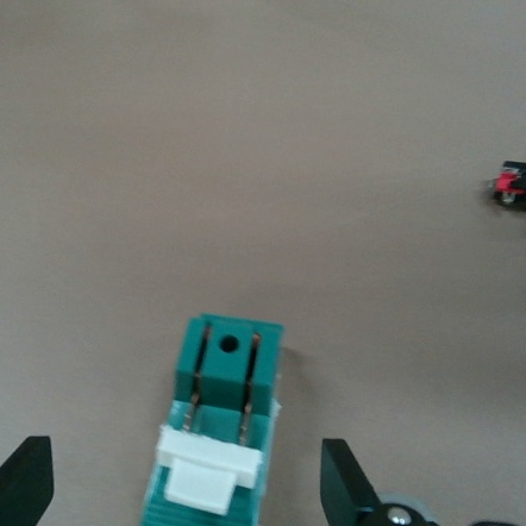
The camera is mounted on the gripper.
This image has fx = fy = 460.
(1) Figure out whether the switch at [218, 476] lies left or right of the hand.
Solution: For the switch at [218, 476], it's right.
